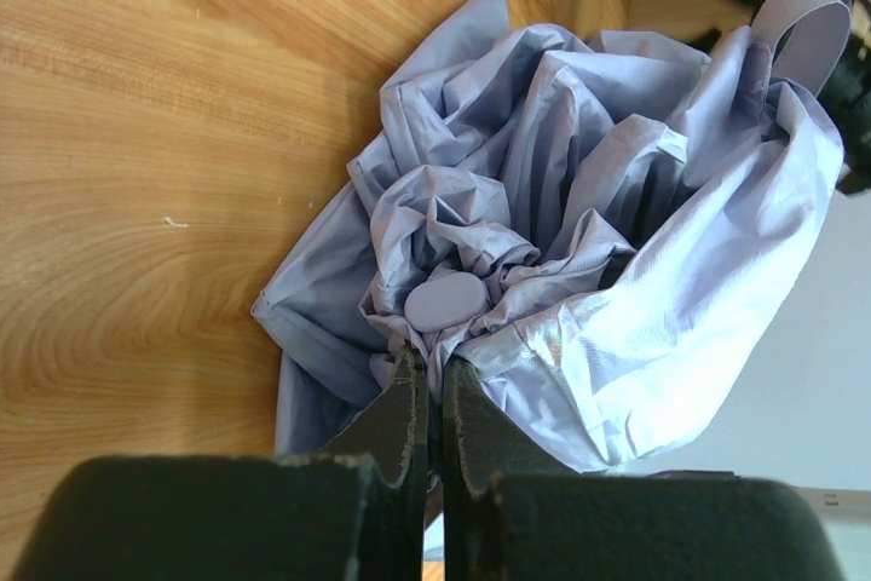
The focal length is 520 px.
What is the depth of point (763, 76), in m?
0.20
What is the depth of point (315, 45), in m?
0.18
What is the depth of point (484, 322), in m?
0.13
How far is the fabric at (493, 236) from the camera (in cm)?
17.2
